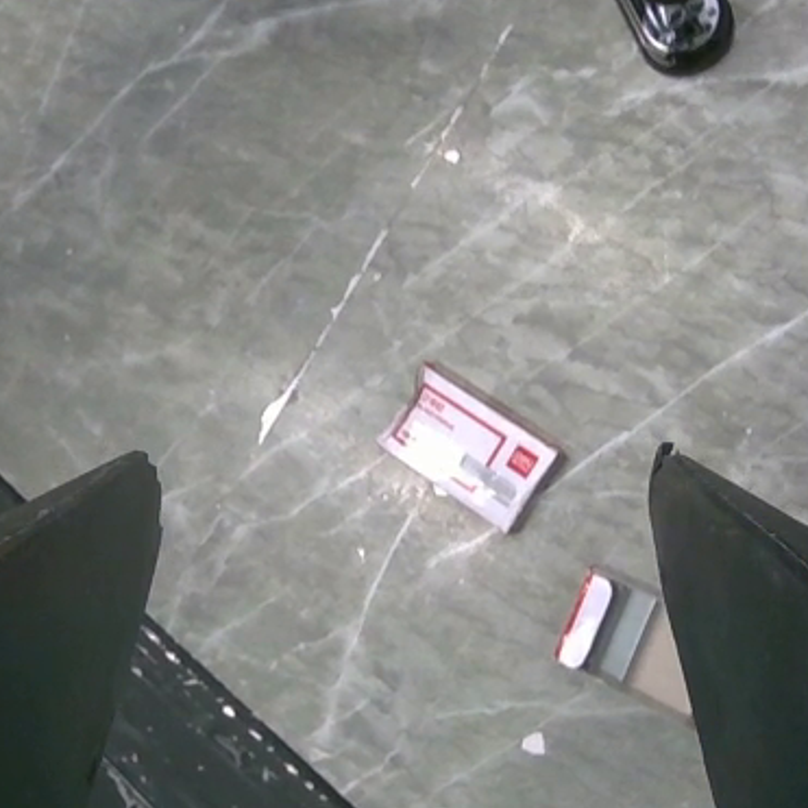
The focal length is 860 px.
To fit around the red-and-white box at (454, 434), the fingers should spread 4.1 centimeters.
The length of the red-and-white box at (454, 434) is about 6.3 centimeters.
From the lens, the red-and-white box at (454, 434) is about 34.7 centimeters away.
